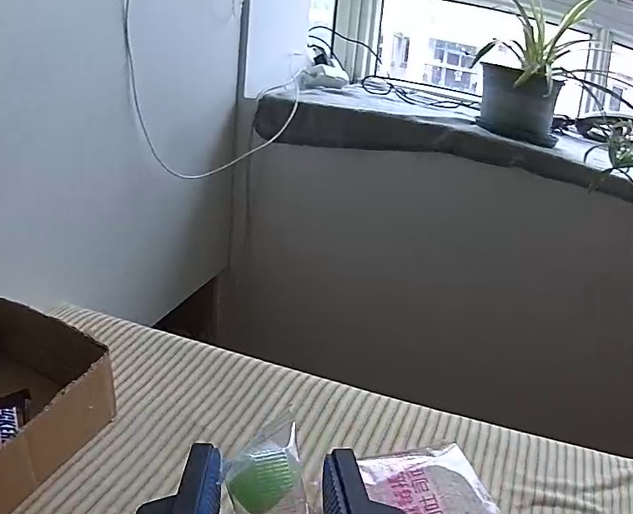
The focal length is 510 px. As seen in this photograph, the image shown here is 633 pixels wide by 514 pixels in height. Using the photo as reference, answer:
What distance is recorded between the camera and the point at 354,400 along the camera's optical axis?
1.411 feet

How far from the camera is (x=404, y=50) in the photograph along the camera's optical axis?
4.740 ft

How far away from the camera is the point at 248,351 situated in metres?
0.994

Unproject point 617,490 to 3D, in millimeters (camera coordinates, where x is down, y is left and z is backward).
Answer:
(184, -262, -349)

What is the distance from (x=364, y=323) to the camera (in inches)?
34.67

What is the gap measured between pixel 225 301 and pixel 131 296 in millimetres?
319

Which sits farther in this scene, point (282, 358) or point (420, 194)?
point (282, 358)

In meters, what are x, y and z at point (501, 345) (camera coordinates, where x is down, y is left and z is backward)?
(0.138, -0.309, -0.805)

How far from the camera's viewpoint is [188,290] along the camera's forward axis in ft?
2.706

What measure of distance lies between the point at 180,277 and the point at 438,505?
59.3cm

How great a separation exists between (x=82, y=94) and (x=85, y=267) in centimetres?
20.4

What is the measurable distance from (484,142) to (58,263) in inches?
23.54

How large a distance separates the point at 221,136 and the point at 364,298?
1.173ft

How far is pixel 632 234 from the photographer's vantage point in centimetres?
68.1

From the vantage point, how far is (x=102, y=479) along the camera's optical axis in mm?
309

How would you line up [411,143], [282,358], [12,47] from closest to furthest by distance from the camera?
[12,47]
[411,143]
[282,358]

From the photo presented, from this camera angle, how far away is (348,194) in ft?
2.690

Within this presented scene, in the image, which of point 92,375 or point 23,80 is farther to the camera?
point 23,80

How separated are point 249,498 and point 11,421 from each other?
0.983 feet

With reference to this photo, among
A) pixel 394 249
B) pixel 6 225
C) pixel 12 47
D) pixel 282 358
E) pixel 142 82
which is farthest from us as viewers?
pixel 282 358

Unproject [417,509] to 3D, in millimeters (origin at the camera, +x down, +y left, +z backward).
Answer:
(151, -65, -282)

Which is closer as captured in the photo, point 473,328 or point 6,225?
point 6,225

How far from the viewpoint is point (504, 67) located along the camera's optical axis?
2.442 feet
